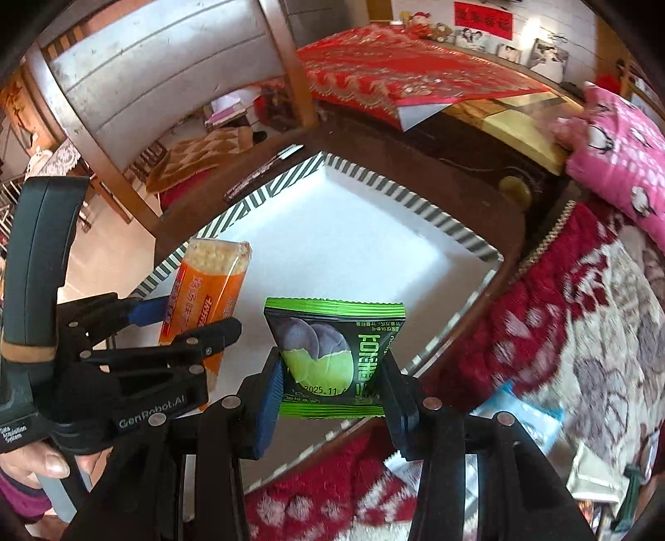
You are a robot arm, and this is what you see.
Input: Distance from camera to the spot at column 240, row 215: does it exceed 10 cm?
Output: yes
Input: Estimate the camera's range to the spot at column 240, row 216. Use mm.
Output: Its depth is about 255 mm.
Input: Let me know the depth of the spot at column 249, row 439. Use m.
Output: It's about 0.063 m away.
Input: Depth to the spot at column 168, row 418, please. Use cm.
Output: 6.4 cm.
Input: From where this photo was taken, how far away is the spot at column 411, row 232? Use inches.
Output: I'd say 9.0 in.
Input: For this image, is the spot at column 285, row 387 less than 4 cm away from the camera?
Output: no
